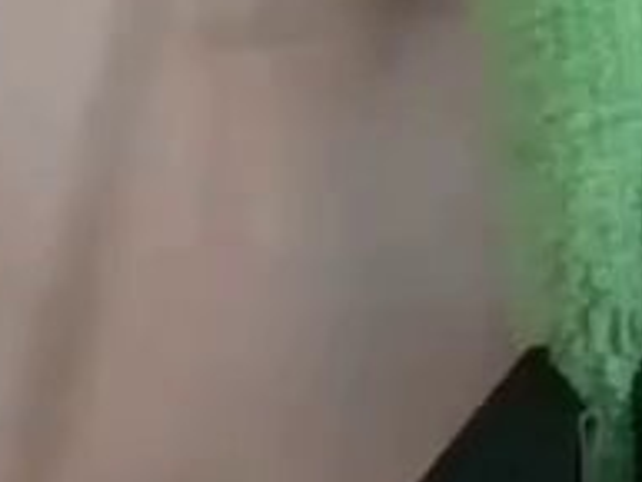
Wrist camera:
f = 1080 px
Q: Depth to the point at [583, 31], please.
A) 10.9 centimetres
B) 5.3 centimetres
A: A) 10.9 centimetres
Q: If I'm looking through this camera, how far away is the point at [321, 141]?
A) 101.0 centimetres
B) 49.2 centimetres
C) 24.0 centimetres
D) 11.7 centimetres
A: D) 11.7 centimetres
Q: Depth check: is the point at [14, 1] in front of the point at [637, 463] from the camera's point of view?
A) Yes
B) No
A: B) No
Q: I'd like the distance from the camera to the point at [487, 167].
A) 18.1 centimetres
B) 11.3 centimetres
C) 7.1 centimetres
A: B) 11.3 centimetres
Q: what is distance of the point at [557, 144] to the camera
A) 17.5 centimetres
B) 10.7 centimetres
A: B) 10.7 centimetres
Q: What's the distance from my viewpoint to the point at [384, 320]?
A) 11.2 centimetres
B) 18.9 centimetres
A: A) 11.2 centimetres
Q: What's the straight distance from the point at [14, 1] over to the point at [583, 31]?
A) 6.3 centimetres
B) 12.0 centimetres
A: A) 6.3 centimetres
